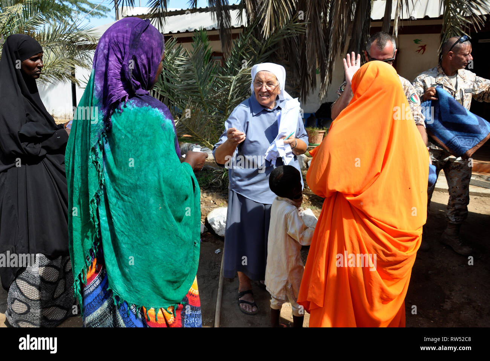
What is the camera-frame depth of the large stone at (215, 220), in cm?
435.2
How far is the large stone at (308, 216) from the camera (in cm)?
416.4
